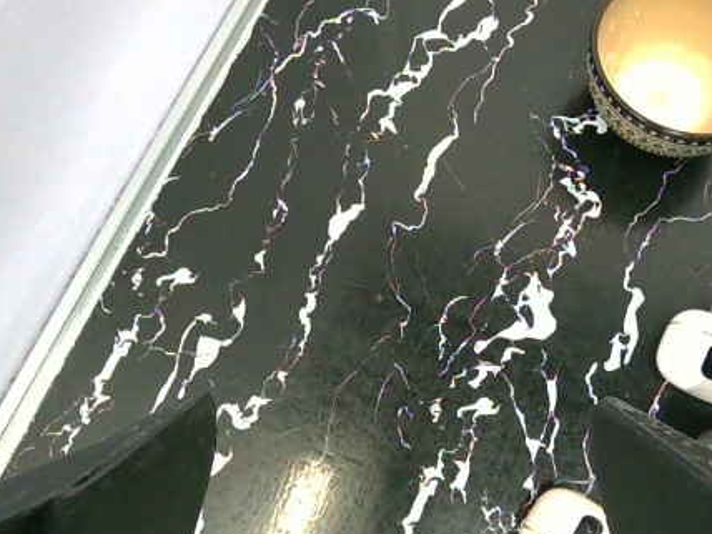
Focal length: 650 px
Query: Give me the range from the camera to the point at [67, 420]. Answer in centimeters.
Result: Around 36.8 centimeters.
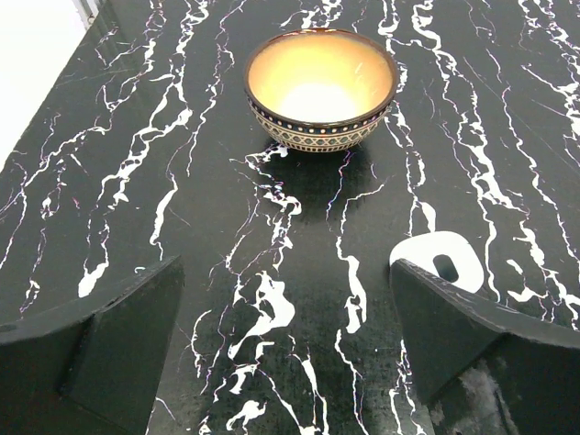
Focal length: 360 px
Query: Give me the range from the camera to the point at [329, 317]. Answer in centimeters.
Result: Around 22.4 centimeters.
